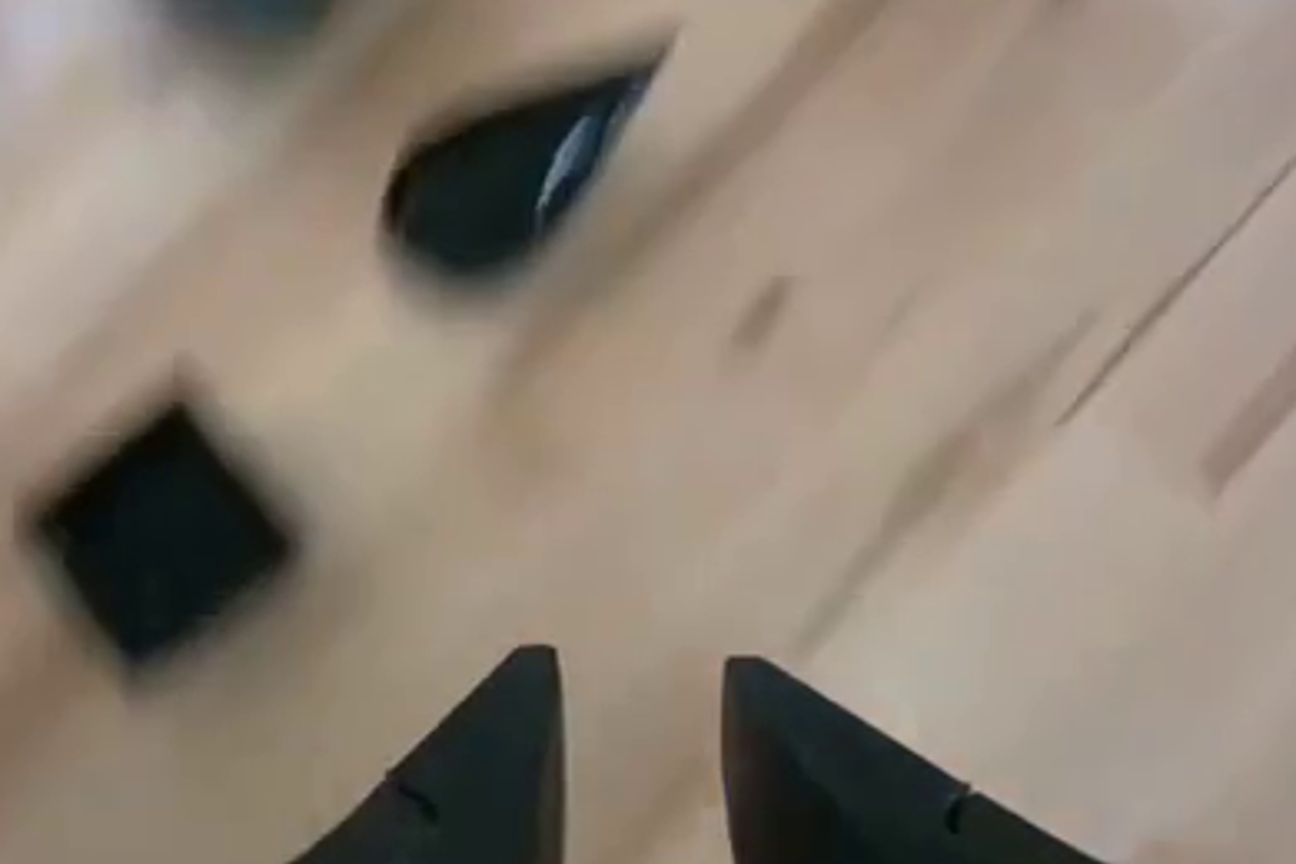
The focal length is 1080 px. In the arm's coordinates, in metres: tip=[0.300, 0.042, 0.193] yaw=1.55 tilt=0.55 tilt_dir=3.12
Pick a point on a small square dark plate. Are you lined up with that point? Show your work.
Small square dark plate: pixel (164, 536)
Where the gripper would land: (590, 724)
Gap right in the picture ≈ -0.116 m
Gap up in the picture ≈ 0.050 m
Picture right, in the arm's axes = (cos(yaw), sin(yaw)) = (cos(1.55), sin(1.55)) = (0.021, 1.000)
Picture up, in the arm's axes = (-sin(yaw), cos(yaw)) = (-1.000, 0.021)
Move = gap right · picture right + gap up · picture up = -0.116 · (0.021, 1.000) + 0.050 · (-1.000, 0.021) = (-0.052, -0.115) m
New position = tip + move = (0.300, 0.042) + (-0.052, -0.115) = (0.248, -0.073) m
Length of the move = √((-0.052)² + (-0.115)²) = 0.126 m
Lined up (within 0.02 m)? 0.126 ≥ 0.02, so no
